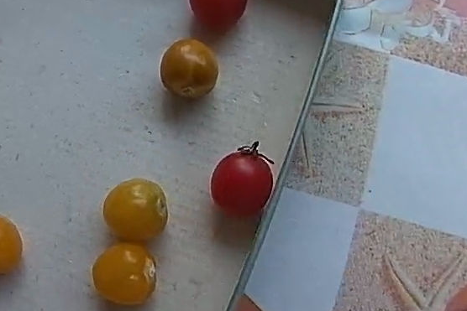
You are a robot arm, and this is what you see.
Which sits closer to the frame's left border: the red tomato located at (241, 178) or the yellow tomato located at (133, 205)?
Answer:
the yellow tomato
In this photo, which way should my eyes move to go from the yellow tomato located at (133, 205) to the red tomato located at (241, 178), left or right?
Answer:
right
